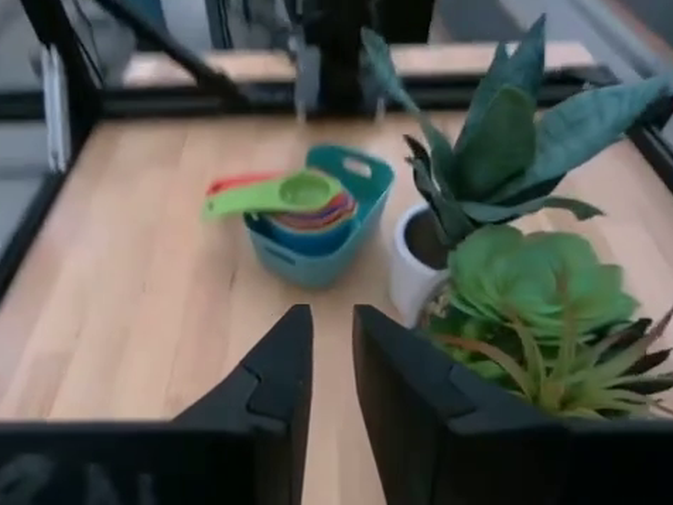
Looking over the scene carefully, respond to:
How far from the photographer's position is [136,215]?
49.9 cm

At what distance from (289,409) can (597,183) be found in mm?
579

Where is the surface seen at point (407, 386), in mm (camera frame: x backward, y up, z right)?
(-71, -21, 11)

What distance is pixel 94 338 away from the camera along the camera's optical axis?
1.294 ft

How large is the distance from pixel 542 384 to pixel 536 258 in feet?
0.252

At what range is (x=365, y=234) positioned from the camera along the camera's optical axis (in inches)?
17.02

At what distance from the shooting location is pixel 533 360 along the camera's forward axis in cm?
22.2

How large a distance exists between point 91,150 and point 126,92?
109 millimetres

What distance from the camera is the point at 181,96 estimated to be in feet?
2.054

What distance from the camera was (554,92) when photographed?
2.106 ft

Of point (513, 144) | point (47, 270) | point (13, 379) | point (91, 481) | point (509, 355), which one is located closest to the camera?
point (91, 481)

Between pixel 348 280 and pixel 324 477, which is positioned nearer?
pixel 324 477

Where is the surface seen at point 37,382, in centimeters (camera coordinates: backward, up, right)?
(-36.1, -11.1, -25.4)

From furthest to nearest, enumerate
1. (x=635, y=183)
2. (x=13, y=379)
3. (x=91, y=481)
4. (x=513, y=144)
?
(x=635, y=183) → (x=13, y=379) → (x=513, y=144) → (x=91, y=481)

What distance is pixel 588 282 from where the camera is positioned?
253 mm

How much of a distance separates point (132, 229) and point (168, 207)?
0.049 metres

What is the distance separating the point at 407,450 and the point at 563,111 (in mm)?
309

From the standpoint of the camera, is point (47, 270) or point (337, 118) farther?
point (337, 118)

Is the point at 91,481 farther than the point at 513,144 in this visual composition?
No

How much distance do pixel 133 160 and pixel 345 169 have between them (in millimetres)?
279

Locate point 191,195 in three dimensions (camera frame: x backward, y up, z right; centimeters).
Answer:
(-52.4, 6.7, -17.2)

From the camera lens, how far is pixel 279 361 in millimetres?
73

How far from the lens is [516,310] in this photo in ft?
0.786
